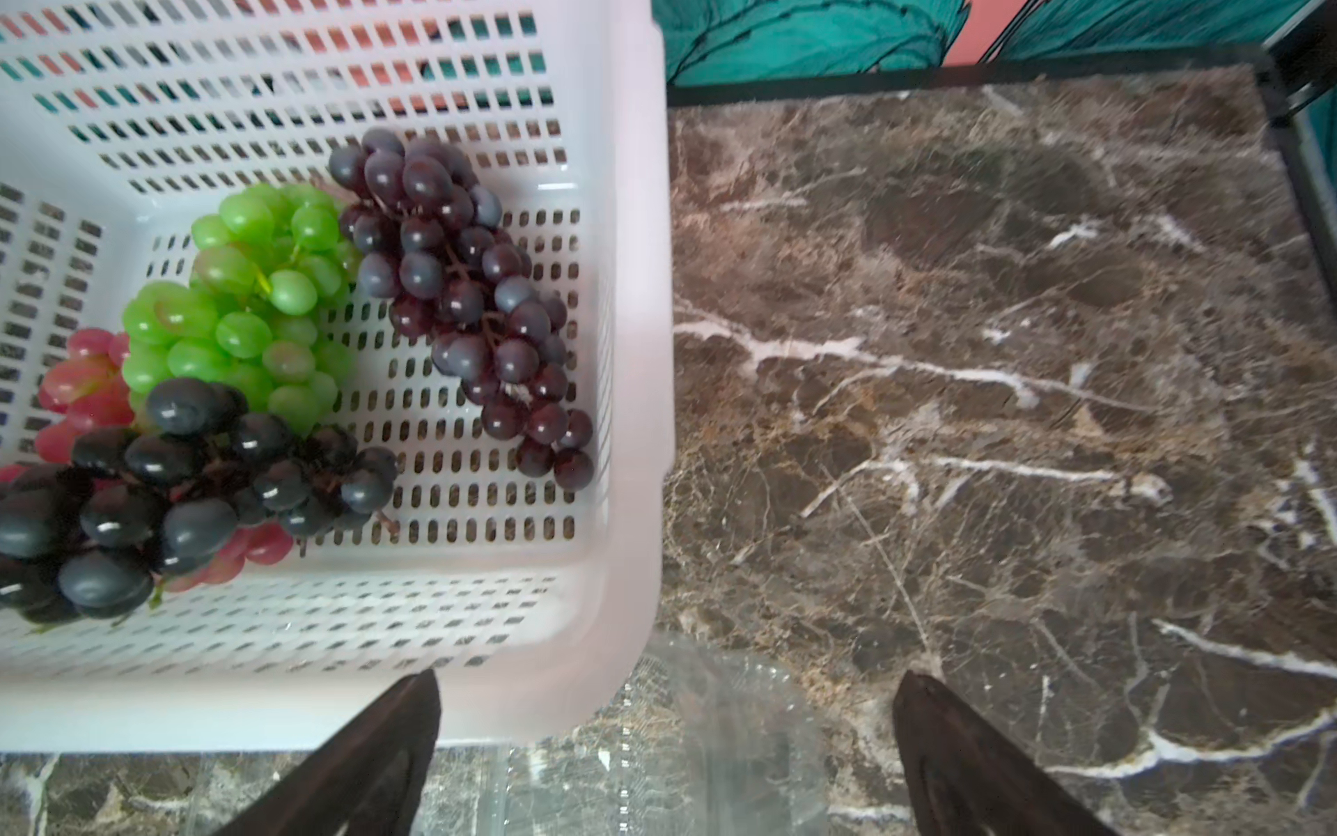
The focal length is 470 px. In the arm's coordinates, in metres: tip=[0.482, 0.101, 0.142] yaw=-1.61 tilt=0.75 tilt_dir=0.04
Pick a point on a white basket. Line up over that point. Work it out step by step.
White basket: at (164, 102)
Spot straight below the gripper: (683, 629)
Gap right in the image ≈ -0.244 m
Gap up in the image ≈ 0.222 m
Image right, in the arm's axes = (cos(yaw), sin(yaw)) = (cos(-1.61), sin(-1.61)) = (-0.039, -0.999)
Image up, in the arm's axes = (-sin(yaw), cos(yaw)) = (0.999, -0.039)
Move = gap right × image right + gap up × image up = -0.244 × (-0.039, -0.999) + 0.222 × (0.999, -0.039) = (0.231, 0.235) m
Target = tip + move = (0.482, 0.101) + (0.231, 0.235) = (0.713, 0.336) m
Distance to move = √(0.231² + 0.235²) = 0.330 m
Already lined up (within 0.02 m)? 0.330 ≥ 0.02, so no
